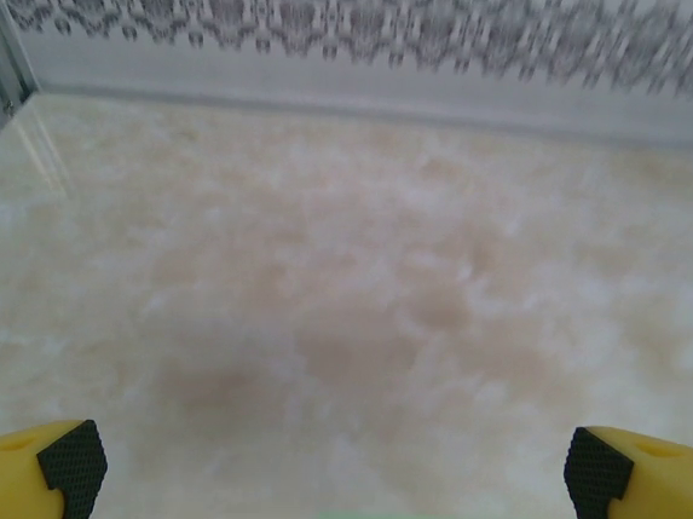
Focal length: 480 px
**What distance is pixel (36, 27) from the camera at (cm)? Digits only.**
41.8

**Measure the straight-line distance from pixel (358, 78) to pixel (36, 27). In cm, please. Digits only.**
29.2

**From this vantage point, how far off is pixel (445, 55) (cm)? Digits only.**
42.8

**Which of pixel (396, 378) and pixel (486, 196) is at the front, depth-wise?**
pixel (396, 378)

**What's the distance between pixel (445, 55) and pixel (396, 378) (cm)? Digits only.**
30.0

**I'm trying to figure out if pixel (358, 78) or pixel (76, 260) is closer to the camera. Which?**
pixel (76, 260)

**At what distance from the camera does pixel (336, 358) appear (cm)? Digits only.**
27.4

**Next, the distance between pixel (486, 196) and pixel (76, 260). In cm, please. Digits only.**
30.2

